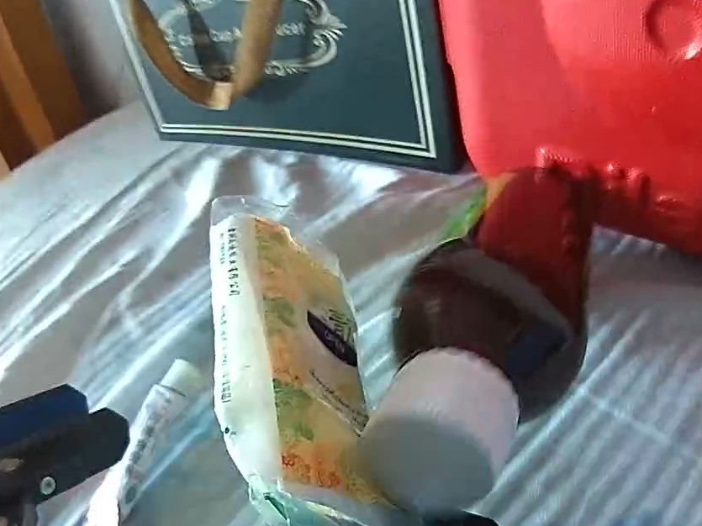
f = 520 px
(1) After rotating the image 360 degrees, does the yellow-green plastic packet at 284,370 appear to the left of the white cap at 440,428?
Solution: Yes
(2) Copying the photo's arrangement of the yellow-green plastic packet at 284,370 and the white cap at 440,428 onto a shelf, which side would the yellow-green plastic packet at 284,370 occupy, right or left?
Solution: Left
